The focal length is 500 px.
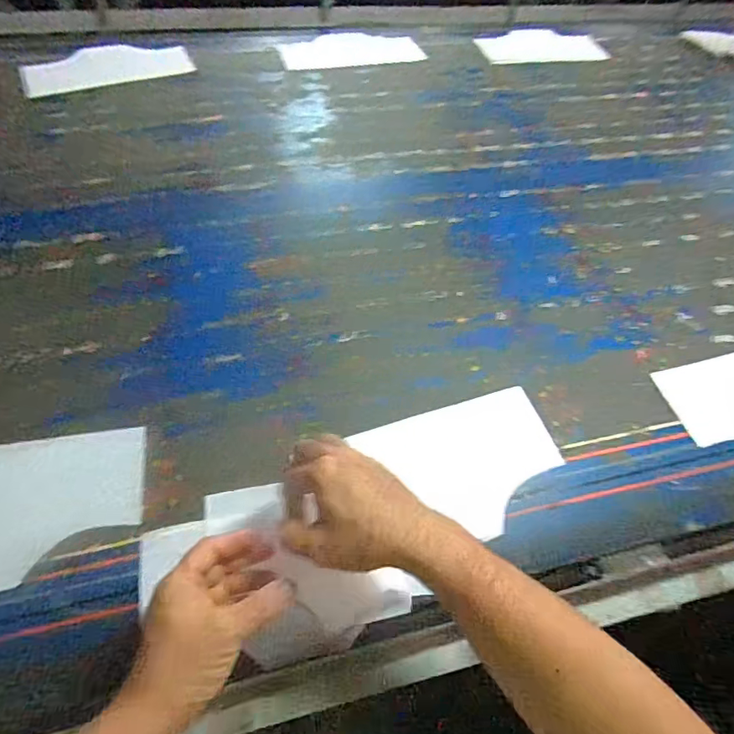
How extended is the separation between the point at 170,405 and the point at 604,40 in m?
1.409

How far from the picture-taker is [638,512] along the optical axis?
583 millimetres

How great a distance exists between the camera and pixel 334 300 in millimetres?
712

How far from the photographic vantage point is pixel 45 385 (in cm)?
61.0

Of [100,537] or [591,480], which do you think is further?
[591,480]

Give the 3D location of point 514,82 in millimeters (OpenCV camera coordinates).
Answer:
(324, -626, 1110)

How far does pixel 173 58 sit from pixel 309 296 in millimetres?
742

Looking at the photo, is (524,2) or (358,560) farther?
(524,2)

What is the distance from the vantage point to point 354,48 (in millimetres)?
1131

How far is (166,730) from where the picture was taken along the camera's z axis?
34.0 cm

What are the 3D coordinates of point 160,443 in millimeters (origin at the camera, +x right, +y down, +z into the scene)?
(-236, 88, 575)

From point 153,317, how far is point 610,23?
1.432m

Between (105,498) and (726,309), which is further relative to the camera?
(726,309)

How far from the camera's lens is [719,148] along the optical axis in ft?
3.444

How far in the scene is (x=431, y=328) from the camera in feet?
2.286

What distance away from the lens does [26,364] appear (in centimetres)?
62.0

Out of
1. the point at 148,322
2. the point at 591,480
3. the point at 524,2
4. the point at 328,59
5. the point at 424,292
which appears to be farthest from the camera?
the point at 524,2

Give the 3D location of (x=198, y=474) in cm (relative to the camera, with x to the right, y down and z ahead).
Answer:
(-18.9, 12.0, 56.3)

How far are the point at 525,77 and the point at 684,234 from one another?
535mm

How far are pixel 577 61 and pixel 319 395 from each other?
3.576 ft

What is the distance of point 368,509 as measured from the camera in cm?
37.4

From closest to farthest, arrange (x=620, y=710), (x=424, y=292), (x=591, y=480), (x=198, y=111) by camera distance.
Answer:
(x=620, y=710) < (x=591, y=480) < (x=424, y=292) < (x=198, y=111)

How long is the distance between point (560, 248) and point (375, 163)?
1.146 ft
